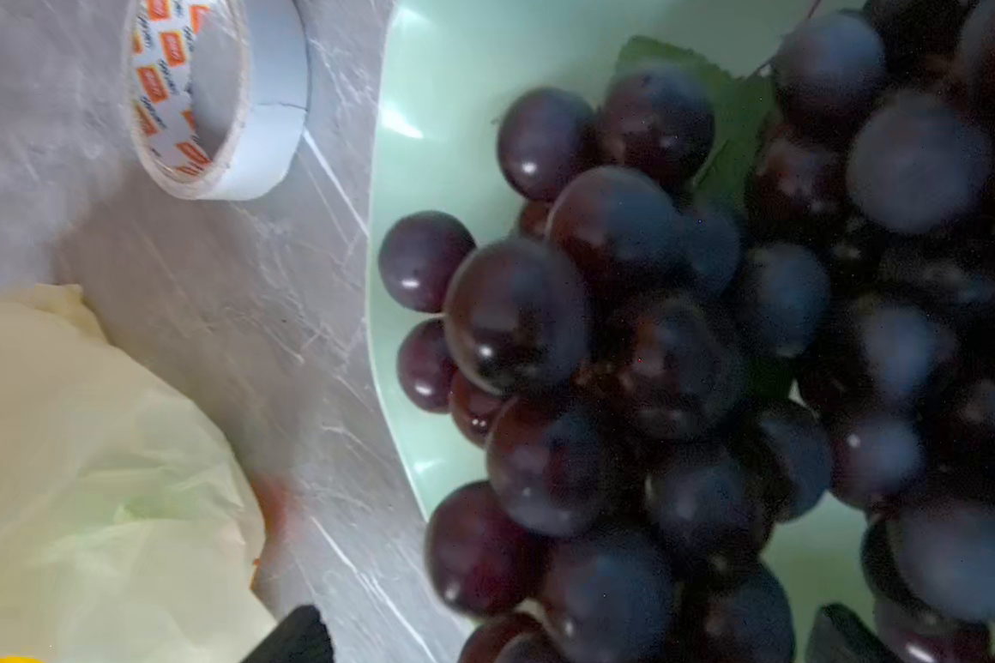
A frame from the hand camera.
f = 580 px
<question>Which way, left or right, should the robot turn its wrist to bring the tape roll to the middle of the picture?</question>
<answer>left</answer>
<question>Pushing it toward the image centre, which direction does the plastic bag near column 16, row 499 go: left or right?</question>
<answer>right</answer>
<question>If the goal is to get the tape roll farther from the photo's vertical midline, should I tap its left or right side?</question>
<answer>right</answer>
